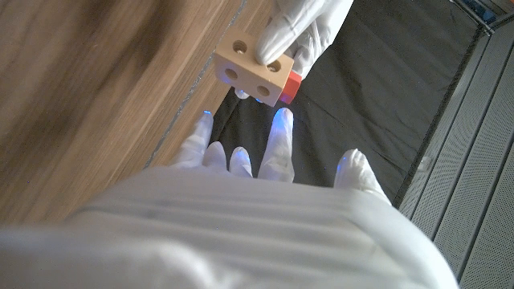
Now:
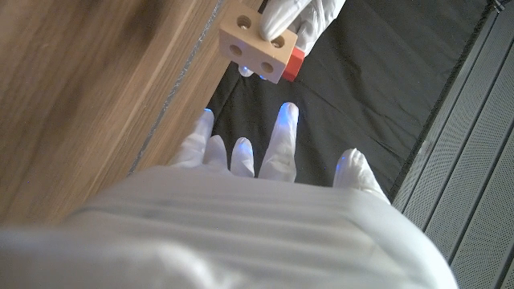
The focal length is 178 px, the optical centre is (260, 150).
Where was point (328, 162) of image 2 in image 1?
[330, 170]
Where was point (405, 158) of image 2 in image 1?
[407, 170]
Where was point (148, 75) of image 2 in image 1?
[168, 80]
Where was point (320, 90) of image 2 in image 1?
[323, 102]
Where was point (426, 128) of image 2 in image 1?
[426, 141]
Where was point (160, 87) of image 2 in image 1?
[177, 92]
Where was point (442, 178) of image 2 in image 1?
[445, 194]
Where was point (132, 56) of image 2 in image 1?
[158, 61]
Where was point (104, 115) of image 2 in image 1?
[130, 112]
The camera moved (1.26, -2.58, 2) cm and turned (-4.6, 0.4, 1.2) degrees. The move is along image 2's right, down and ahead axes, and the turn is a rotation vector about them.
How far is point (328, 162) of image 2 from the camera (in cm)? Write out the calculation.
In image 1: (330, 170)
Lens distortion: small
Without the rotation = (330, 170) rotated by (4.6, -0.4, -1.2) degrees = (328, 154)
Parallax in y = 154 − 162 = -8 px, too small to triangulate
Estimated depth ≈ 69.3 cm
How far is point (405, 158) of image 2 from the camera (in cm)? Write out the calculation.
In image 1: (407, 170)
Lens distortion: small
Without the rotation = (407, 170) rotated by (4.6, -0.4, -1.2) degrees = (404, 153)
Parallax in y = 153 − 158 = -5 px, too small to triangulate
Estimated depth ≈ 74.1 cm
